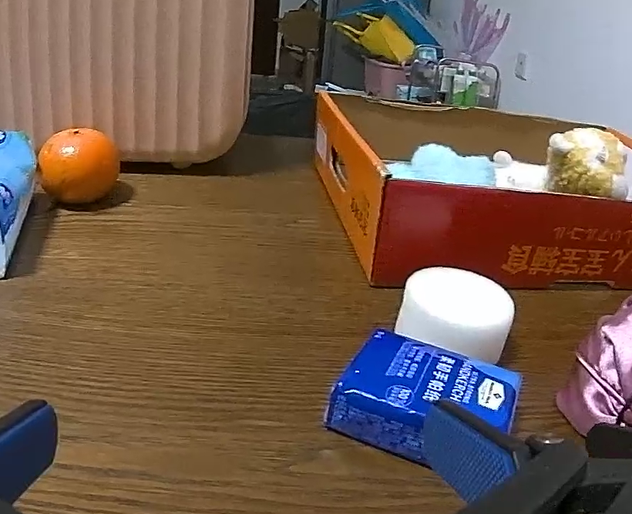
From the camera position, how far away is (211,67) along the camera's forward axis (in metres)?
0.44

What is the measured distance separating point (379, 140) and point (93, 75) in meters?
0.27

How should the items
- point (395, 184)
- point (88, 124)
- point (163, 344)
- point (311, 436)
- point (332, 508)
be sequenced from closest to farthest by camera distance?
point (332, 508) < point (311, 436) < point (163, 344) < point (395, 184) < point (88, 124)

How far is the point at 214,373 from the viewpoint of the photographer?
264 millimetres

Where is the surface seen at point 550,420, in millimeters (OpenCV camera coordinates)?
(117, 79, 259)

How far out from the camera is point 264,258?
370 mm

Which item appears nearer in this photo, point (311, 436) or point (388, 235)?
point (311, 436)

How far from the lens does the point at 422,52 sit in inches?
89.27

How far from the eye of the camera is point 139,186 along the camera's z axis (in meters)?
0.45

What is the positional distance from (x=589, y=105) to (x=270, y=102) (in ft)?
2.88

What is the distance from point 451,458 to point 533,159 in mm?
510

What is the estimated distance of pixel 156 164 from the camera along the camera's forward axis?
49.8 cm

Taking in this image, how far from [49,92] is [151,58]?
9.2 cm

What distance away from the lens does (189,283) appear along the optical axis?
0.33 metres

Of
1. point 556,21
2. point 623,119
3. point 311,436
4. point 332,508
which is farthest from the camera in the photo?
point 556,21

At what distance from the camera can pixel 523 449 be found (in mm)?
104

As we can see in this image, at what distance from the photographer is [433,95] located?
2094 mm

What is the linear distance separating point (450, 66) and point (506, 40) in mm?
262

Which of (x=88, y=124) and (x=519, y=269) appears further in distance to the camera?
(x=88, y=124)

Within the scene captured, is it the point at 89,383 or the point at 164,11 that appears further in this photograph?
the point at 164,11

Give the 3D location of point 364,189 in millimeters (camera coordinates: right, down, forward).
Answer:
(30, -42, 359)

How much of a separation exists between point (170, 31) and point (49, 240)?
0.628ft

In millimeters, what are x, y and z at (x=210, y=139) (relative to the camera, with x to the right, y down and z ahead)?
(-87, -98, 469)
